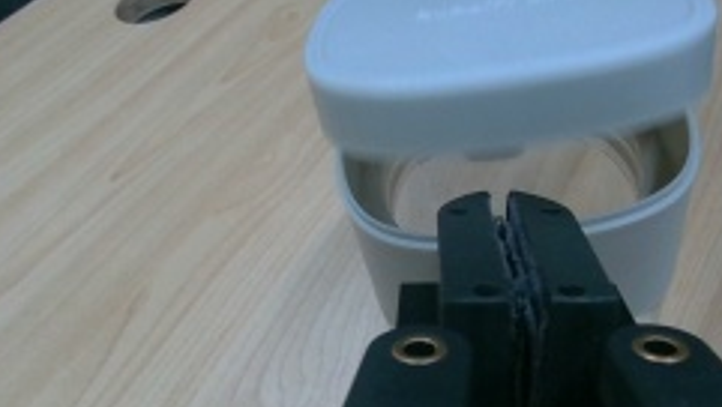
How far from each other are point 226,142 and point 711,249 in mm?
218

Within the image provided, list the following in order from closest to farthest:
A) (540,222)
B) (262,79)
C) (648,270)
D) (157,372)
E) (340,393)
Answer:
1. (540,222)
2. (648,270)
3. (340,393)
4. (157,372)
5. (262,79)

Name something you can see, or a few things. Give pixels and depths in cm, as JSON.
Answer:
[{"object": "white container", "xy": [636, 258], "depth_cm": 15.5}]

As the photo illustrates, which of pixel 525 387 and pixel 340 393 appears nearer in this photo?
pixel 525 387

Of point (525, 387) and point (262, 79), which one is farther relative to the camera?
point (262, 79)

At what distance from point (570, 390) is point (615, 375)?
1.2 cm

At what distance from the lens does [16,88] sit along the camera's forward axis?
1.287 feet

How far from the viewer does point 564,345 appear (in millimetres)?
79

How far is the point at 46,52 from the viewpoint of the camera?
41.2cm

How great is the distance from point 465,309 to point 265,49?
30.8 cm

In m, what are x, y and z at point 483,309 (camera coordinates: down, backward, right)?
(0.014, -0.082, 0.016)

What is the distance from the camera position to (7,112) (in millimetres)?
377

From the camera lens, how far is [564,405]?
8.1 cm

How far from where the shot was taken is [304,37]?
0.37 metres

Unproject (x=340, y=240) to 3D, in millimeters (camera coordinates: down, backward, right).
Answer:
(15, -264, -8)

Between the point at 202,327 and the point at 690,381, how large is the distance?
0.21 m

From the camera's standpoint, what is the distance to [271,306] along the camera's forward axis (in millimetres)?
250

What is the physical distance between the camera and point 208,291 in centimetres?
26.2
